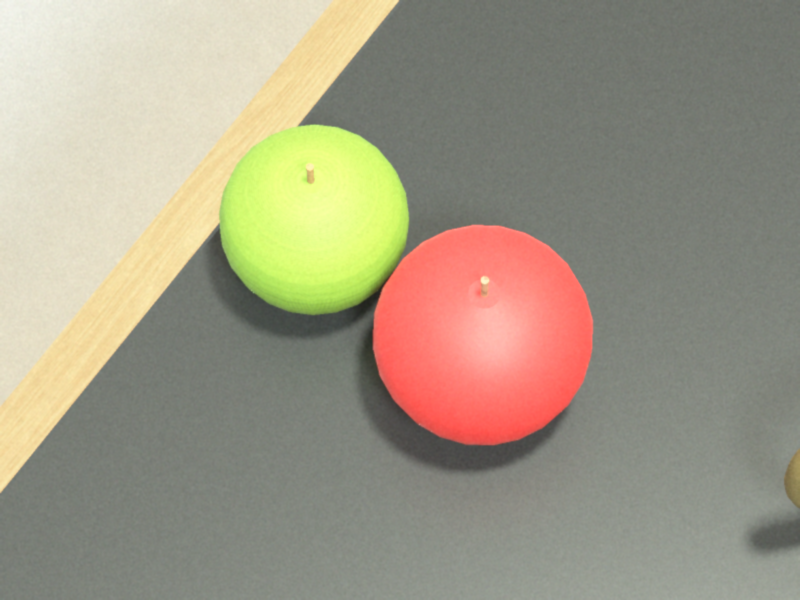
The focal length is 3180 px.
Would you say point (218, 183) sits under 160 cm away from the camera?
no
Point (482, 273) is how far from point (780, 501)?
The vector from point (780, 501) to point (482, 273) has a length of 12.7 cm.
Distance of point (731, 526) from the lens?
Along the camera's viewing axis, point (731, 526) is 101.8 cm out.
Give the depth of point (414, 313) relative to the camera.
The distance from the camera to point (414, 313) is 98.6 cm.
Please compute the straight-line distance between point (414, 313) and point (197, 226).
The actual distance between point (414, 313) and point (197, 226) is close to 113.3 cm.
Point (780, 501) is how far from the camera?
Looking through the camera, point (780, 501) is about 102.1 cm away.
